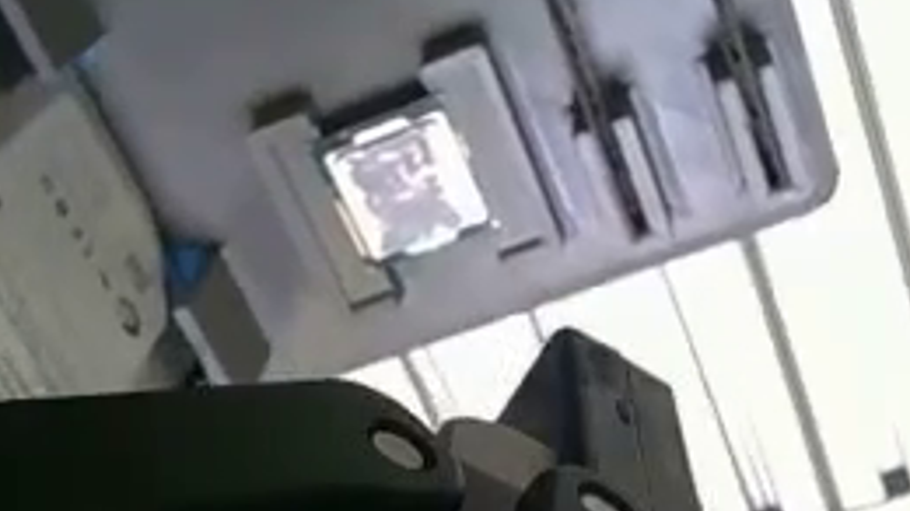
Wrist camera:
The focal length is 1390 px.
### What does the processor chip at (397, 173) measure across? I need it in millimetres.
35 mm

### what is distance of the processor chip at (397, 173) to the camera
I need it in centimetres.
34.7 cm

